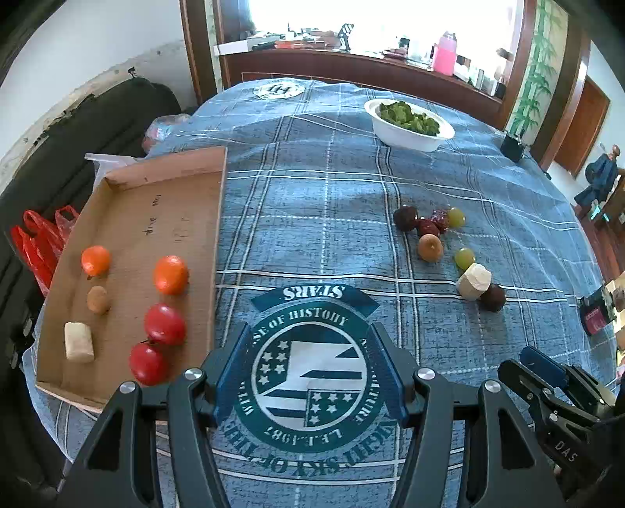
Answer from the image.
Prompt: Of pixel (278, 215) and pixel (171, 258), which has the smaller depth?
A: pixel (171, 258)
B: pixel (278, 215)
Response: A: pixel (171, 258)

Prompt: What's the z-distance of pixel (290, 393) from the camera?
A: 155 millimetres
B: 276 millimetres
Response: A: 155 millimetres

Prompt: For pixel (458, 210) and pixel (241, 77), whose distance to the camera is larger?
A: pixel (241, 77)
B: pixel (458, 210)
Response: A: pixel (241, 77)

